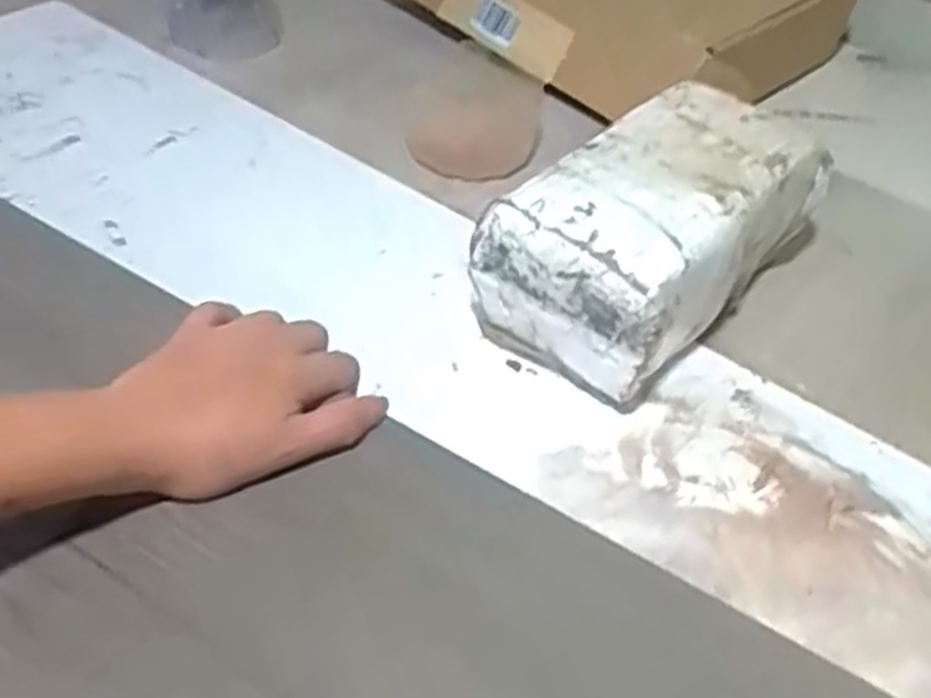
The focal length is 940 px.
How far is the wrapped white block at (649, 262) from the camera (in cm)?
60.1
